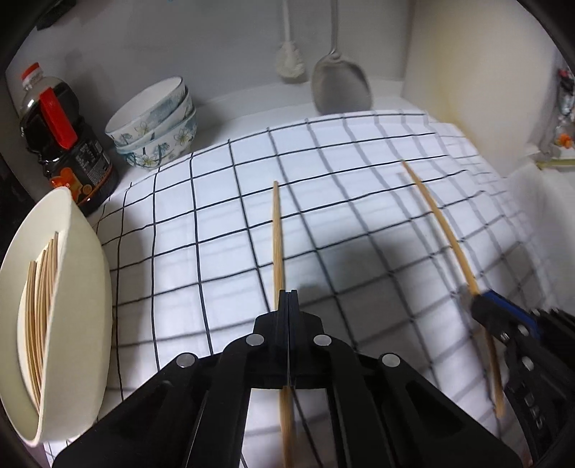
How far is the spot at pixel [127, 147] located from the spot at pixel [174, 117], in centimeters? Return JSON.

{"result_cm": 6.6}

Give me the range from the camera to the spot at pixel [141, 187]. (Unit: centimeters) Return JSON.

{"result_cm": 21.8}

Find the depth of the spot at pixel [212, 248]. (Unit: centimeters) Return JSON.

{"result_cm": 18.8}

